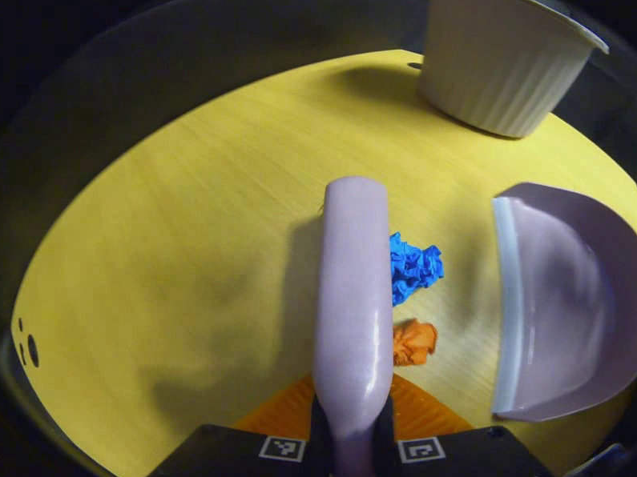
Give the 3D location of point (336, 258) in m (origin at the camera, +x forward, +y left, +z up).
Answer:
(0.120, -0.008, -0.011)

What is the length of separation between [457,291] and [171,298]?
21.5 centimetres

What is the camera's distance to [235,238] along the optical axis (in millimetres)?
189

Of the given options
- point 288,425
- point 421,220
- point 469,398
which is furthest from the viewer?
point 421,220

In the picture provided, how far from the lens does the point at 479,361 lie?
13.7cm

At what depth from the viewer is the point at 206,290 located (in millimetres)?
171

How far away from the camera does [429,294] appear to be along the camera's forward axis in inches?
6.45

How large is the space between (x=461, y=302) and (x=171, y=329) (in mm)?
216

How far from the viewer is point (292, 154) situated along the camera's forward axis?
0.228m

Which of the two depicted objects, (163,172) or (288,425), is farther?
(163,172)

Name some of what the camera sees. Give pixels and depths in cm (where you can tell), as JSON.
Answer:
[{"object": "yellow wooden desktop", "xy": [172, 231], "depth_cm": 19.7}, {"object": "blue scrap", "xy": [416, 264], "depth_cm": 15.1}, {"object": "broom", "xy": [353, 286], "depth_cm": 11.1}, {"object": "dustpan", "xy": [570, 302]}, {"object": "white ribbed garbage bin", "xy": [505, 59]}]

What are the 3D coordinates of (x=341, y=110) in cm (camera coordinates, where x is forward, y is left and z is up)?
(26.4, -2.2, 17.1)

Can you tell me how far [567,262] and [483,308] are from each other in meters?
0.131

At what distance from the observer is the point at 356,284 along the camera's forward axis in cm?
11.2

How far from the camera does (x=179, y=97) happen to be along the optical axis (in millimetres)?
246

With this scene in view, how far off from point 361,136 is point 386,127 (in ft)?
0.114

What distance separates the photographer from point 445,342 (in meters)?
0.147

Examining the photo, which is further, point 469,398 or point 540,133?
point 540,133
